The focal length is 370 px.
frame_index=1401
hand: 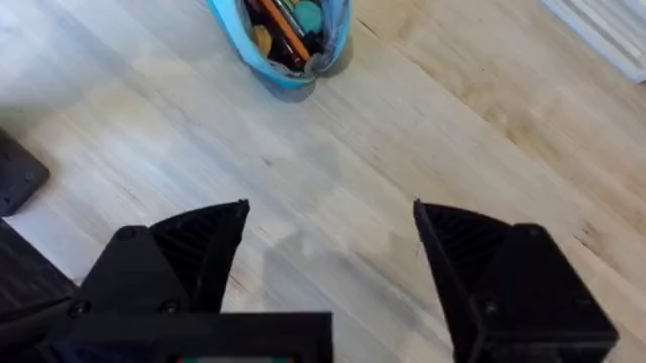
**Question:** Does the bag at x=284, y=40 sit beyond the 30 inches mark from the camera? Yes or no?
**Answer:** No

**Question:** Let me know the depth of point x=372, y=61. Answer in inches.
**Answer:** 18.1

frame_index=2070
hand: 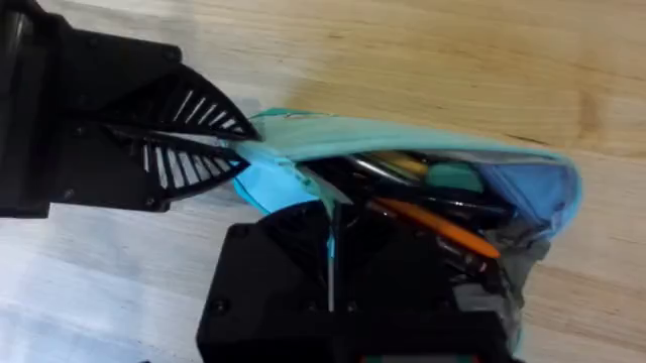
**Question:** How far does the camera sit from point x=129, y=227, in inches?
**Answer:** 12.2

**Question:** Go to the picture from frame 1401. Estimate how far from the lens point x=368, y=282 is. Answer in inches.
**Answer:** 16.7

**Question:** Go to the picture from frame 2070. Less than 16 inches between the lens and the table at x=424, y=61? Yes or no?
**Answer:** Yes

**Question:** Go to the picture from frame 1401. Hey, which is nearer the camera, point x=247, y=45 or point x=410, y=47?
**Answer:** point x=247, y=45

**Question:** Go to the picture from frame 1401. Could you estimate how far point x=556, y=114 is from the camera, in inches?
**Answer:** 18.1

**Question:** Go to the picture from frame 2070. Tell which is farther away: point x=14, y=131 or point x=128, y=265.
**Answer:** point x=128, y=265

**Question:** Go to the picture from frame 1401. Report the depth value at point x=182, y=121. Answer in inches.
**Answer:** 17.3

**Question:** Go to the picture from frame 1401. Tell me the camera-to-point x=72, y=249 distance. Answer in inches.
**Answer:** 16.3

